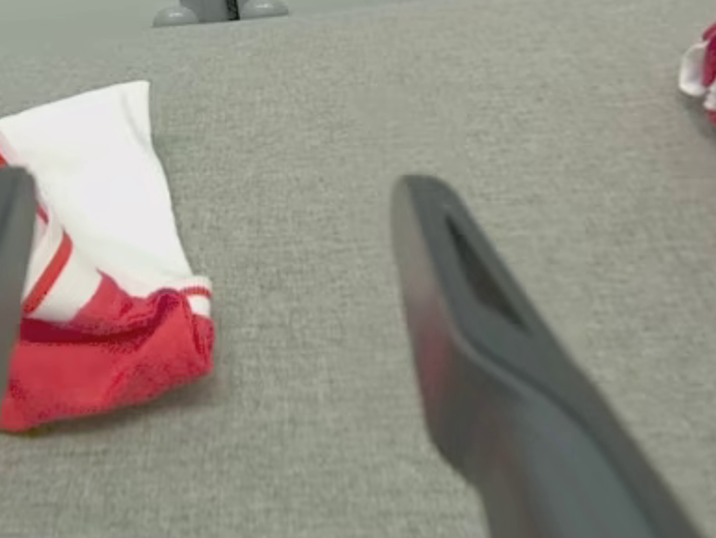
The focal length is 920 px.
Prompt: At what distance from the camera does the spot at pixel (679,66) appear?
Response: Close to 32.7 centimetres.

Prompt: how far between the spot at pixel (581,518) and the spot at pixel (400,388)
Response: That's roughly 14.3 centimetres.

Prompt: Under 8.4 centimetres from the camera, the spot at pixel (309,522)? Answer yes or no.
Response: no

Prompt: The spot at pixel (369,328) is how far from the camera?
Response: Maybe 23.2 centimetres.

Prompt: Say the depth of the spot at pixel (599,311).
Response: The spot at pixel (599,311) sits about 23.4 centimetres away.

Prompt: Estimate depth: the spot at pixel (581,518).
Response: Estimated at 7.5 centimetres.

